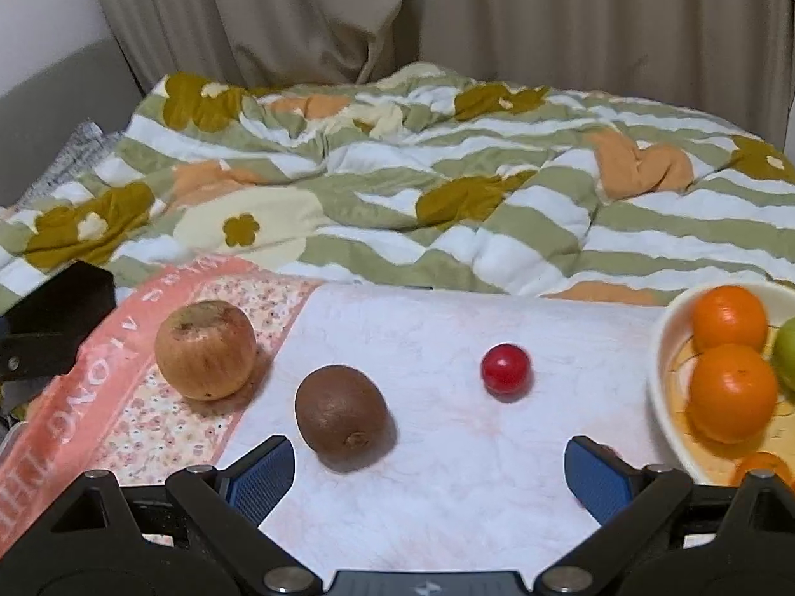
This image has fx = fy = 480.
[request] Any idea how wide the red cherry tomato at (506, 367) is? Report lengths in meters.
[reply] 0.030
[request] gripper aperture needed for the brown kiwi? Report lengths in meters.
[reply] 0.051
